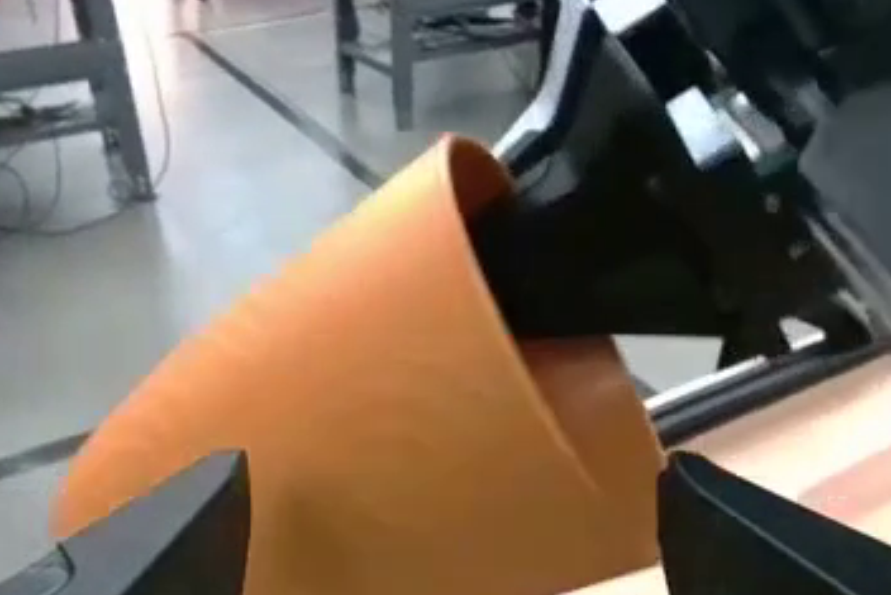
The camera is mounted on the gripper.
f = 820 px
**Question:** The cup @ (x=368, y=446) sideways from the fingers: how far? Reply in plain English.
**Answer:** It's 0.6 inches left.

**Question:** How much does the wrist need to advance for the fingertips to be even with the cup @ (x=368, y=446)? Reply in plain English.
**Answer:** 0.5 inches along the approach axis.

